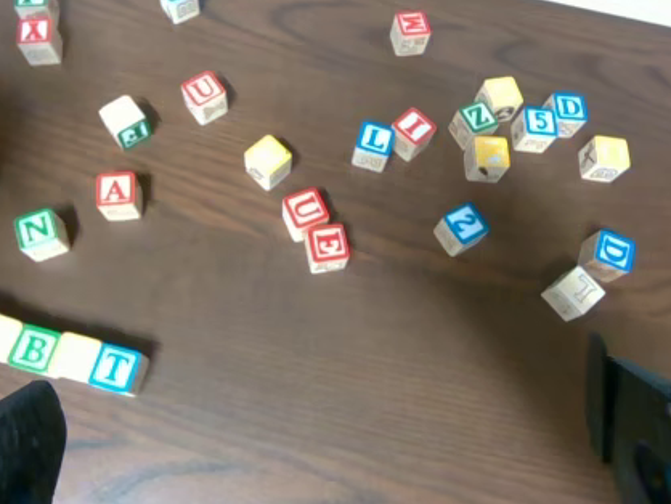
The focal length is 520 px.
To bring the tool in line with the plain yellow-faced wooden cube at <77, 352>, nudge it left.
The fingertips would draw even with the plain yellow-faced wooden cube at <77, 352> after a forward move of 9.1 in.
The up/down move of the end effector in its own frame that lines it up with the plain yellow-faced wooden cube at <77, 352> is 6.5 in down.
